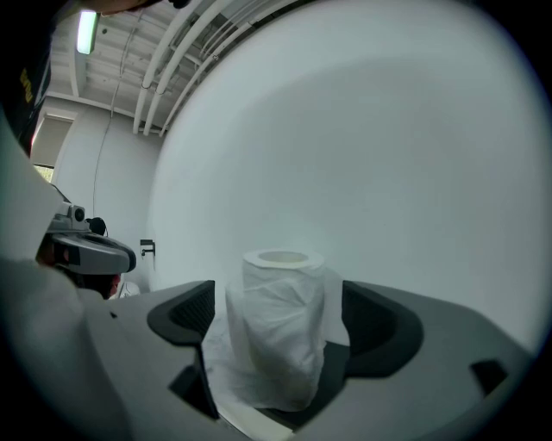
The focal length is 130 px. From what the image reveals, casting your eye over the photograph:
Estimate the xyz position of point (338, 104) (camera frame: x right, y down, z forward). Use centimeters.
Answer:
(7.6, -14.0, 12.0)

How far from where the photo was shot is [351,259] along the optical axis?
0.106 meters

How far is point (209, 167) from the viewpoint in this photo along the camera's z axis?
0.904ft

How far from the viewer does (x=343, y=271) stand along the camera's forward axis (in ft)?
0.357

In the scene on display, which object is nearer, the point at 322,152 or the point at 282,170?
the point at 322,152

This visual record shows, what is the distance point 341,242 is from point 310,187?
0.065 meters

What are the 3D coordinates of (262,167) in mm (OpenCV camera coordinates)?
(-19, -73, 177)

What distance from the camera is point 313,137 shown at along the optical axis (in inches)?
5.38

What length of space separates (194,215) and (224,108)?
30.6 cm

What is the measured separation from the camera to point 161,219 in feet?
1.867

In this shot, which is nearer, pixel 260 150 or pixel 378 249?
pixel 378 249

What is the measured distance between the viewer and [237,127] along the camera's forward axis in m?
0.230

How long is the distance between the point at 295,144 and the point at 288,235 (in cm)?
11.4

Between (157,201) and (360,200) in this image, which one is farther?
(157,201)

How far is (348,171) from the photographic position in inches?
4.49

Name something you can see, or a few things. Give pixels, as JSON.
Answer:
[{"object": "white toilet paper roll", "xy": [278, 319]}]

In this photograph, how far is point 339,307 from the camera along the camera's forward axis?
0.106 meters

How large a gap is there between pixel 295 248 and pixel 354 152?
11.7cm
